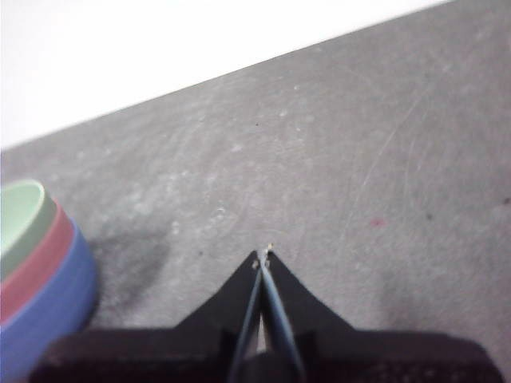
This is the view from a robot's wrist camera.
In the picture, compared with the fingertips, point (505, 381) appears lower.
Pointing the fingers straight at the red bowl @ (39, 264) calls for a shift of 5.9 inches left and 2.4 inches down.
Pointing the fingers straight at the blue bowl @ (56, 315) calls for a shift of 5.7 inches left and 4.0 inches down.
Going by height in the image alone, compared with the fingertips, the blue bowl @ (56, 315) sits lower.
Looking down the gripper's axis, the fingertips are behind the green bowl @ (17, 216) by 6.4 inches.
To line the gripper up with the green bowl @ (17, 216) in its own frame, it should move 8.2 inches left and 2.3 inches down.
